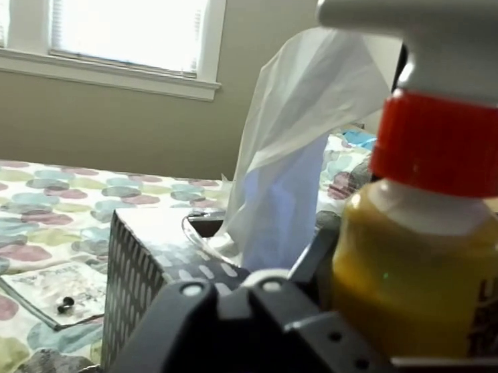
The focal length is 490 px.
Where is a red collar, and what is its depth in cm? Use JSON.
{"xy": [442, 144], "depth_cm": 11.5}
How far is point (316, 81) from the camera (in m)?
0.228
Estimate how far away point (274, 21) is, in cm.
288.8
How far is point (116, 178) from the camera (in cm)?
208.5
